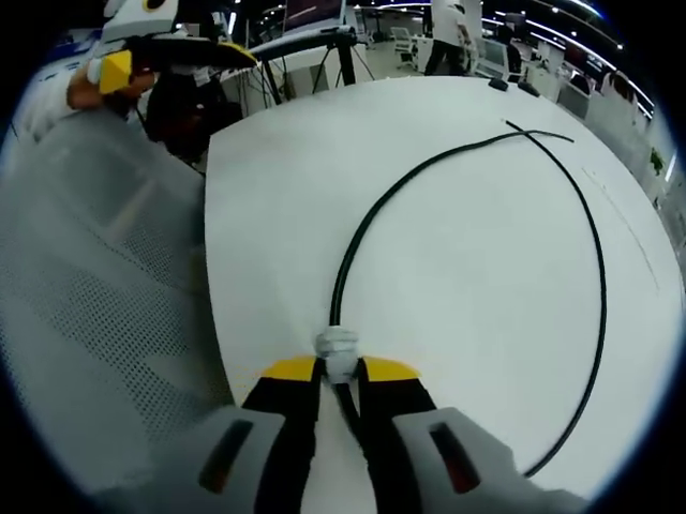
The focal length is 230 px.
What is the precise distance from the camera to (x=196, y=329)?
0.16m

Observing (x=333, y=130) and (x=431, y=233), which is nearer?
(x=431, y=233)

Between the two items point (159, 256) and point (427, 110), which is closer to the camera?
point (159, 256)

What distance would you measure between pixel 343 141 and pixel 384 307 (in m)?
0.21

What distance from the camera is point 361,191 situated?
0.666ft

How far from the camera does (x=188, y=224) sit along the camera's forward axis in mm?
216

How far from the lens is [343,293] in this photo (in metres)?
0.15

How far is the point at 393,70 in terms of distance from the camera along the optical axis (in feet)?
9.48

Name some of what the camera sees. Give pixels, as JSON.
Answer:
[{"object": "white cable gland", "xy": [338, 345]}, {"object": "black cable", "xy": [394, 189]}]

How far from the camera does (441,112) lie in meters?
0.29

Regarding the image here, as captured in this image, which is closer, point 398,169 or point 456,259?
point 456,259

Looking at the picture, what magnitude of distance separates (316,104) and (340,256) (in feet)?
1.14

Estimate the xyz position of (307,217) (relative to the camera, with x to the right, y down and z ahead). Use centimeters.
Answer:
(-3.1, -3.6, 19.3)

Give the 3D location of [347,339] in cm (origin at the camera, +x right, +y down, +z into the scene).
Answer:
(0.3, 4.6, 12.4)

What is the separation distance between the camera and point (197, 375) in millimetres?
135

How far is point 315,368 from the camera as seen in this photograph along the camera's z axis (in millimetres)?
100

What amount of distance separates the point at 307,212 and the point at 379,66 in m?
4.53

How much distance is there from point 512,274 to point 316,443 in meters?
0.18
